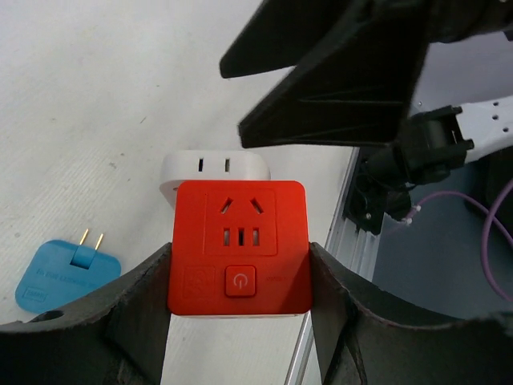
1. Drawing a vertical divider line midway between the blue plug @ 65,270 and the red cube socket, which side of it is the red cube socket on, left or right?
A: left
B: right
B
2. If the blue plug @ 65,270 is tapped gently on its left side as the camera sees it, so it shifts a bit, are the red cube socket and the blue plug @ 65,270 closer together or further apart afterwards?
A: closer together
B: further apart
A
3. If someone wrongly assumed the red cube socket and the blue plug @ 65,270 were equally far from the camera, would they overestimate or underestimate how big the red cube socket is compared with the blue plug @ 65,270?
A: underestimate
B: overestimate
B
